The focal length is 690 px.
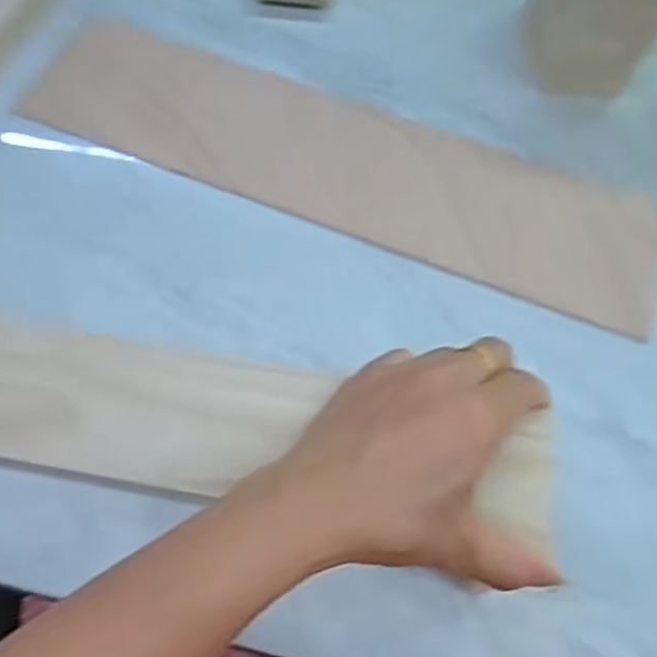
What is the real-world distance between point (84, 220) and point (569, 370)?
1.295 ft

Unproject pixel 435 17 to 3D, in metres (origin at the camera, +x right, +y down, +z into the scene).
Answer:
(0.109, -0.316, 0.691)

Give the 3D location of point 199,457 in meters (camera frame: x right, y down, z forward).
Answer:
(-0.066, 0.065, 0.357)

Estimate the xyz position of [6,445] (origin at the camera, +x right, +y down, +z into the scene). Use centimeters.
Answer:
(-16.9, 6.2, 35.9)

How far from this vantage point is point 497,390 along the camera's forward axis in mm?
333

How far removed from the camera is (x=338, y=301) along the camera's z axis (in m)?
0.529

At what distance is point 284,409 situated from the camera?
1.201 ft

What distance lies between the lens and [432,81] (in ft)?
2.192

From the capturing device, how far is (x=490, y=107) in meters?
0.658

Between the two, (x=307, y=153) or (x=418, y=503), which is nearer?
(x=418, y=503)

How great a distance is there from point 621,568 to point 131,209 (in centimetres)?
44.0

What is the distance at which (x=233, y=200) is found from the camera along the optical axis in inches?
22.37

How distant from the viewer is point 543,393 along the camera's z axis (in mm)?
359

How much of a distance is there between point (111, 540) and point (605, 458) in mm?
337

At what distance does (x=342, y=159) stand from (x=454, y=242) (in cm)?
11.8

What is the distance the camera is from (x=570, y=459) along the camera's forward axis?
49.8 cm

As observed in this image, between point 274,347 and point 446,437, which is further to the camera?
point 274,347

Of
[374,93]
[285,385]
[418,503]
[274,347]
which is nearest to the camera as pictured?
[418,503]

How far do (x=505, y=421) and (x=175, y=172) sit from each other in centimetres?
37.2

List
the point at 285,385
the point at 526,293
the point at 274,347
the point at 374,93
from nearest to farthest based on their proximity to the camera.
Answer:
1. the point at 285,385
2. the point at 274,347
3. the point at 526,293
4. the point at 374,93

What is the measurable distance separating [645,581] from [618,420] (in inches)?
4.17

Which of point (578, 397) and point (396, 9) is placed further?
point (396, 9)

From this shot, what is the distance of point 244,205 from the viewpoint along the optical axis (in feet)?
1.856
